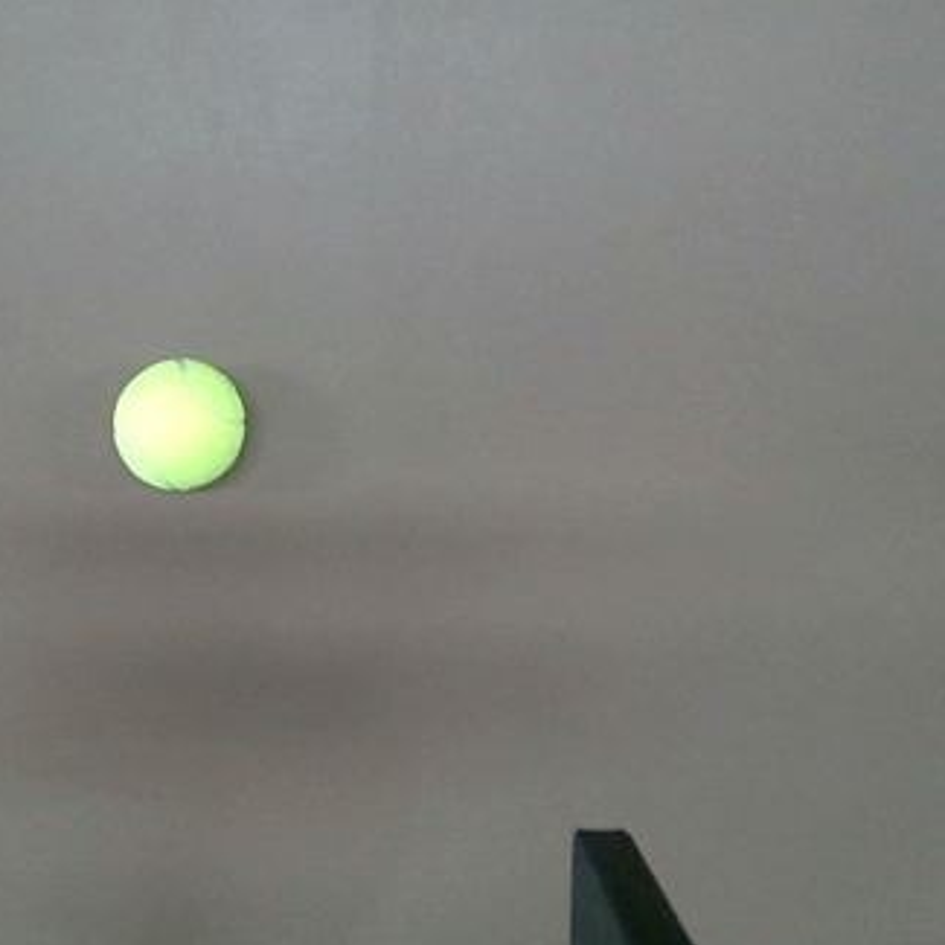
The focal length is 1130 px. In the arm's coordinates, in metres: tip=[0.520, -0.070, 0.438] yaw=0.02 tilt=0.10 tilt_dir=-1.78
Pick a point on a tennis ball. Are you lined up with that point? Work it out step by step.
Tennis ball: pixel (178, 423)
Where the gripper would land: (312, 388)
Gap right in the picture ≈ -0.065 m
Gap up in the picture ≈ -0.009 m
Picture right, in the arm's axes = (cos(yaw), sin(yaw)) = (cos(0.02), sin(0.02)) = (1.000, 0.020)
Picture up, in the arm's axes = (-sin(yaw), cos(yaw)) = (-0.020, 1.000)
Move = gap right × picture right + gap up × picture up = -0.065 × (1.000, 0.020) + (-0.009) × (-0.020, 1.000) = (-0.065, -0.010) m
Target = tip + move = (0.520, -0.070) + (-0.065, -0.010) = (0.455, -0.080) m
Distance to move = √((-0.065)² + (-0.010)²) = 0.066 m
Lined up (within 0.02 m)? 0.066 ≥ 0.02, so no
